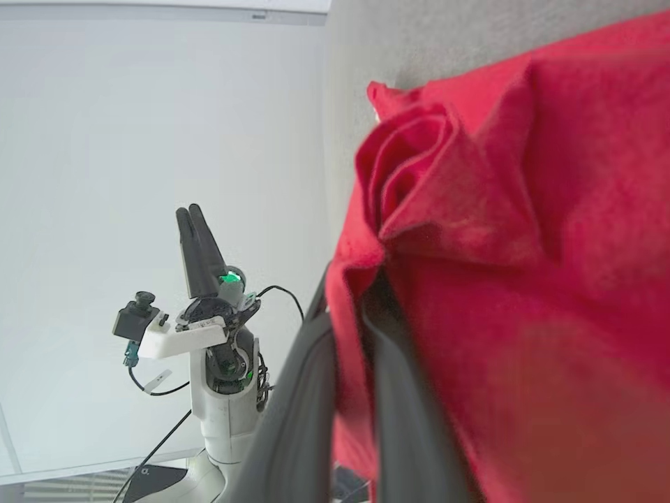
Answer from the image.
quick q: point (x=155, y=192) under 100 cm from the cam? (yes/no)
Yes
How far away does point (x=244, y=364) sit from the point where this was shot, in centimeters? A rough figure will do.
35
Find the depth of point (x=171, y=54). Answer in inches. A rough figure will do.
29
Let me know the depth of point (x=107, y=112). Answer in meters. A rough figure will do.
0.72
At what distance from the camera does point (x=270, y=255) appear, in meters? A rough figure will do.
0.84
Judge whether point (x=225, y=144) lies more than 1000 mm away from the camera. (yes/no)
No
